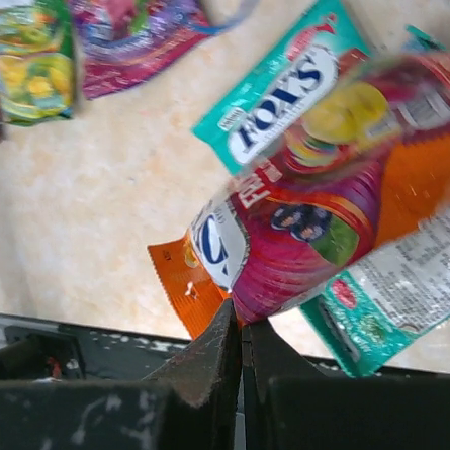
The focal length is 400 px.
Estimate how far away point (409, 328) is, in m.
0.204
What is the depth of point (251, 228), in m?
0.129
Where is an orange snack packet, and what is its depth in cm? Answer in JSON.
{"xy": [363, 192], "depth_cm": 12.7}
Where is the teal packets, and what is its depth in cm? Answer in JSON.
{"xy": [272, 92], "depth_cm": 26.4}
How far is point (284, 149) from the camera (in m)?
0.144
